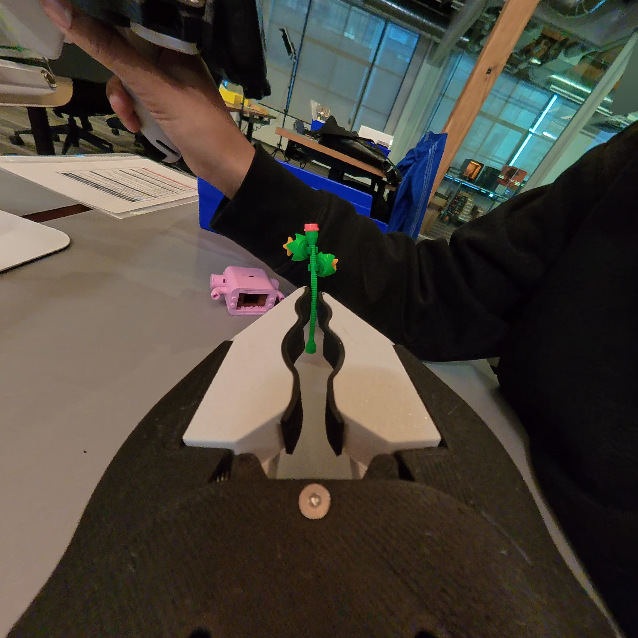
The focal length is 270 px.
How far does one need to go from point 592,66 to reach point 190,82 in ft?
19.32

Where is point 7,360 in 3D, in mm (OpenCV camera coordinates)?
(-203, 27, 175)

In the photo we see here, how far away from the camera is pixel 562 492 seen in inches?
8.52

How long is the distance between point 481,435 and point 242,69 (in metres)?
0.25

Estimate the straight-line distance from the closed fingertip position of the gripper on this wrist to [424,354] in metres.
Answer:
0.22

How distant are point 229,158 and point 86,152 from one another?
3.03 metres

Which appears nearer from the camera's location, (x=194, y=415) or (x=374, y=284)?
(x=194, y=415)

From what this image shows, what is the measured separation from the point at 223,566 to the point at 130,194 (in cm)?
53.9

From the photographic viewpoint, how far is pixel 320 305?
124 mm

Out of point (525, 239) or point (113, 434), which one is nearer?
point (113, 434)

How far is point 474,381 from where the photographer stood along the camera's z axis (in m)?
0.33

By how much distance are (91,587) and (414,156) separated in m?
2.37

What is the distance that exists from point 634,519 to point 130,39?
45.7 centimetres

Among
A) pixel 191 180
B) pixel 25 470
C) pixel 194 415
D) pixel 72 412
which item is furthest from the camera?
pixel 191 180

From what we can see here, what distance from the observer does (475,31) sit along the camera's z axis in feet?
12.66

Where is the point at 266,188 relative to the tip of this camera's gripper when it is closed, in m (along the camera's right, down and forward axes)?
(-0.045, -0.097, 0.076)

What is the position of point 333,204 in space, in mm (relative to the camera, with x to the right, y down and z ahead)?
(14, -110, 257)

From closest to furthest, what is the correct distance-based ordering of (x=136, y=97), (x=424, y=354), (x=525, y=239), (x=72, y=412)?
(x=72, y=412) < (x=136, y=97) < (x=525, y=239) < (x=424, y=354)

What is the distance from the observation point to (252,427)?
6.7cm

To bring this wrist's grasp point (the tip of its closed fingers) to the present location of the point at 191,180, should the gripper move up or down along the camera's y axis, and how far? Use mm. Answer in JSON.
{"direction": "up", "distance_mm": 284}

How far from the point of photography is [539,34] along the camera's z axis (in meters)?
3.53

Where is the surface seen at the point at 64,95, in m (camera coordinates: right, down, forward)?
(-0.211, -0.185, 0.222)

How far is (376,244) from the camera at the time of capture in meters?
0.28

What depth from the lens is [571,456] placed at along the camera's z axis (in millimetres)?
222

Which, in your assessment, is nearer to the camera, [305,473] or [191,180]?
[305,473]

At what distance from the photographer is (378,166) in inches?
58.43

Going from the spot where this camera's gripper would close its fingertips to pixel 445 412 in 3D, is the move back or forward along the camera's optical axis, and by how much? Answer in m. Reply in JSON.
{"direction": "back", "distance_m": 0.081}
